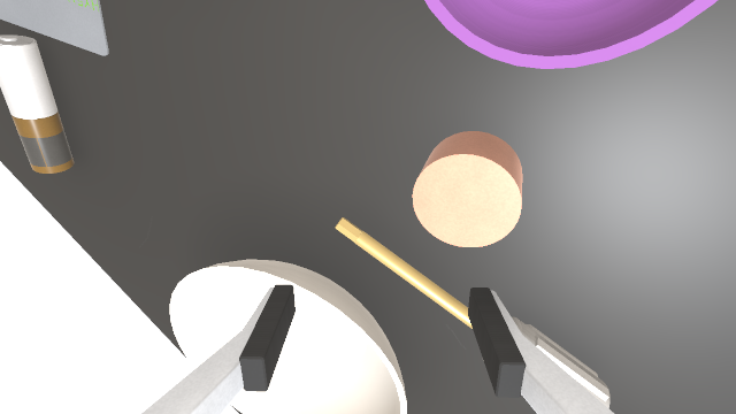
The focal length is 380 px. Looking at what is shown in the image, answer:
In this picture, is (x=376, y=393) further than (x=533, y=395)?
Yes

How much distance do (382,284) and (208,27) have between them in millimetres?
130

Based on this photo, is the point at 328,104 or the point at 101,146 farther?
the point at 101,146

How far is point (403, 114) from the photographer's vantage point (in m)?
0.136

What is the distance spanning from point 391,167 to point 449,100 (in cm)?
3.4

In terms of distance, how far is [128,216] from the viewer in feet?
0.735

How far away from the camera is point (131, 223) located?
226mm

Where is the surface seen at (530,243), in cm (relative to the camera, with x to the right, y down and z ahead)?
(6.2, 1.4, 14.4)

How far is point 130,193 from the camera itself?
21.2 centimetres

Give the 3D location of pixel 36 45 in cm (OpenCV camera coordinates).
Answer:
(-15.3, -7.5, 17.5)

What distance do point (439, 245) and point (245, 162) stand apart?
0.094 m

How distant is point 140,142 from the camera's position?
0.189 m

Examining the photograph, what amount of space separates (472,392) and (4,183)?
1.788 feet

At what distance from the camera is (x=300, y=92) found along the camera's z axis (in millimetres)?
145

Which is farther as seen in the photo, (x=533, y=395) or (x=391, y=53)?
(x=391, y=53)

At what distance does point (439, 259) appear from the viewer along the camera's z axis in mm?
162

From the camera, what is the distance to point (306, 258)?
19.0 centimetres

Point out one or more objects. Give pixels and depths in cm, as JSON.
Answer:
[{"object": "bowl", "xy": [312, 347], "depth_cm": 22.0}, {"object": "battery", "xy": [32, 105], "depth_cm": 18.1}, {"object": "cylinder", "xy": [469, 190], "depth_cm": 11.9}]
